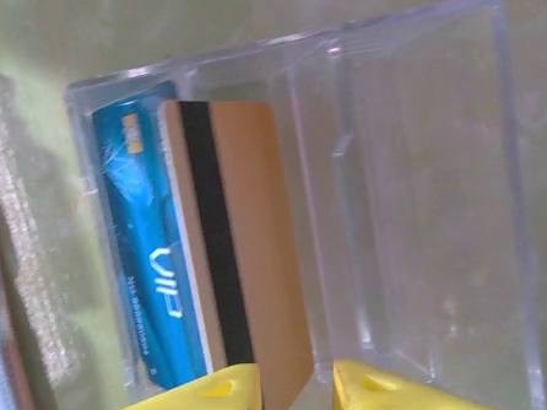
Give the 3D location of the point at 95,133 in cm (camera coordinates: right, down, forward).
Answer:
(-5.7, -2.3, 15.3)

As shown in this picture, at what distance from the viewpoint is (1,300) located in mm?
173

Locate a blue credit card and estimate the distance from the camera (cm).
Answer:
[144,258], 14.6 cm

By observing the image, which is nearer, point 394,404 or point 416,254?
point 394,404

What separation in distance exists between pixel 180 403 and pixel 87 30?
0.437 feet

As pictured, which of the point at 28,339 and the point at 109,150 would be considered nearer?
the point at 109,150

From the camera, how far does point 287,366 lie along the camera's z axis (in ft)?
0.46

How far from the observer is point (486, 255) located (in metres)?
0.16

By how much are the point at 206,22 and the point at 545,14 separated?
0.11 metres

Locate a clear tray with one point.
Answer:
[420,184]

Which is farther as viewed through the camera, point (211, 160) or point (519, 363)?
point (519, 363)

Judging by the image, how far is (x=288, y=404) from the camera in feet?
0.45

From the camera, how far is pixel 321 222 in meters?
0.17

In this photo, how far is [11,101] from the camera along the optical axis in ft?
0.54

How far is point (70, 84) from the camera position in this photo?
0.16 meters

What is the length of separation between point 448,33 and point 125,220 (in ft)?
0.40

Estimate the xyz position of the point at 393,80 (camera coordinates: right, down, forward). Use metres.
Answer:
(0.040, -0.042, 0.157)

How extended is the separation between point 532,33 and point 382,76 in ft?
0.17

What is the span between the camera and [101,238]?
0.558 ft
